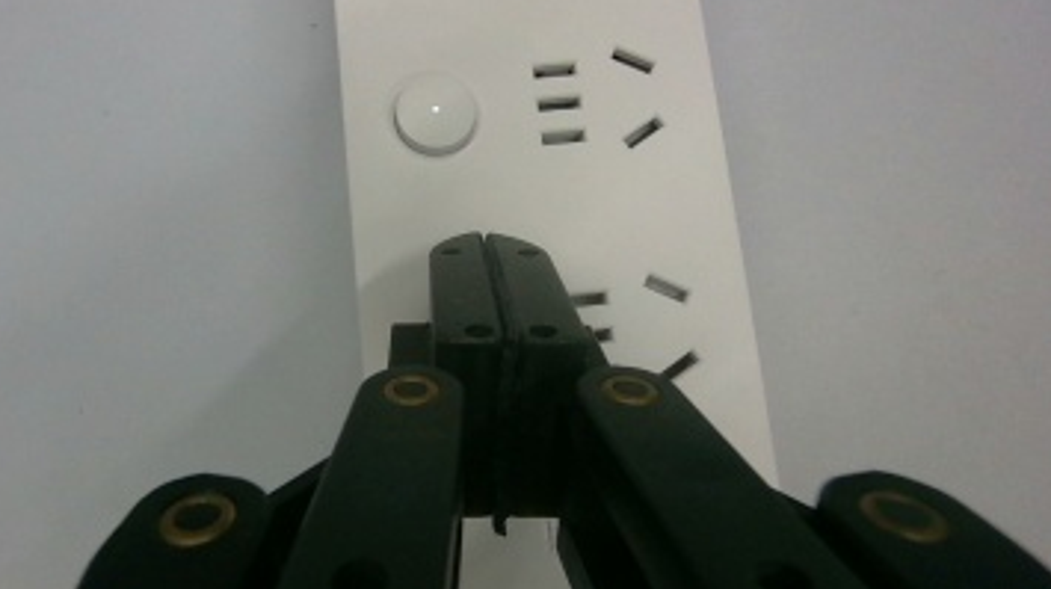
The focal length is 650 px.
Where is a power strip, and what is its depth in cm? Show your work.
Position in the image: (531, 122)
Edges: (356, 239), (731, 209)
Size in the image = √((731 − 356)² + (239 − 209)²) = 376 px
True size ≈ 6.8 cm
Depth = focal length × true size ÷ size in the image = 650 × 6.8 ÷ 376 = 11.8 cm
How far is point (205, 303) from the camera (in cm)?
14.3
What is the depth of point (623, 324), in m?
0.114
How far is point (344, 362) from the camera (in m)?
0.141
